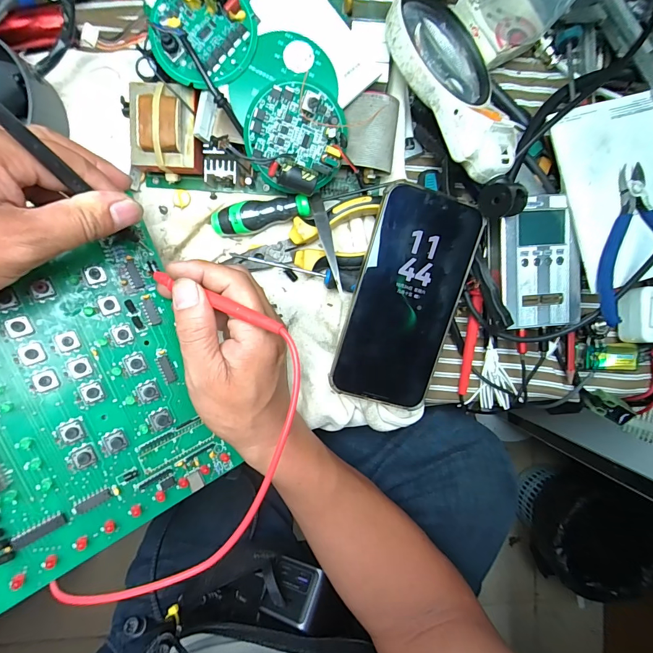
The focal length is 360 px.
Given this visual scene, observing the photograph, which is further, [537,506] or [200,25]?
[537,506]

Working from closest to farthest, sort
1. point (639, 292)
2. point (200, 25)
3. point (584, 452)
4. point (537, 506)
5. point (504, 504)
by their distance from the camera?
1. point (200, 25)
2. point (639, 292)
3. point (504, 504)
4. point (584, 452)
5. point (537, 506)

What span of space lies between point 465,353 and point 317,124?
0.22m

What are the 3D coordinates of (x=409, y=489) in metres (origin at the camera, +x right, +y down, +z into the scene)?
(0.080, 0.159, 0.355)

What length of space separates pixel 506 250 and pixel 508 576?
117.0cm

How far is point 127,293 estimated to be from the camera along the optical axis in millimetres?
252

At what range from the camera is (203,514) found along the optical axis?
0.43 meters

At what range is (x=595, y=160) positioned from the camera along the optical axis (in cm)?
27.7

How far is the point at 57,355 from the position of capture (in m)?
0.23

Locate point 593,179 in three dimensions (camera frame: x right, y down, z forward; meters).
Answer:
(0.203, -0.112, 0.277)

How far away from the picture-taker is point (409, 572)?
28.8 centimetres

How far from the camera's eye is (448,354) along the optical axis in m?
0.33

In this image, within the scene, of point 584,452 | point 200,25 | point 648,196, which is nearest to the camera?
point 200,25

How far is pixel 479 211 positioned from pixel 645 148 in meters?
0.14

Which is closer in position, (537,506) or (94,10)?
(94,10)

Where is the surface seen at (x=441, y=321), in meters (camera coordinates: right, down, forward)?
(0.089, -0.004, 0.282)

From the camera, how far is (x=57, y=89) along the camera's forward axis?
0.960 feet

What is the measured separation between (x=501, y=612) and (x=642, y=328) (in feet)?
3.84

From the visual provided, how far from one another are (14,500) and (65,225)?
166 millimetres

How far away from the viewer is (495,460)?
1.143ft

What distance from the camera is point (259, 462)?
26.2cm

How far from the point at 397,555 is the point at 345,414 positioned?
0.381 ft

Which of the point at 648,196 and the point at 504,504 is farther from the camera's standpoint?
the point at 504,504
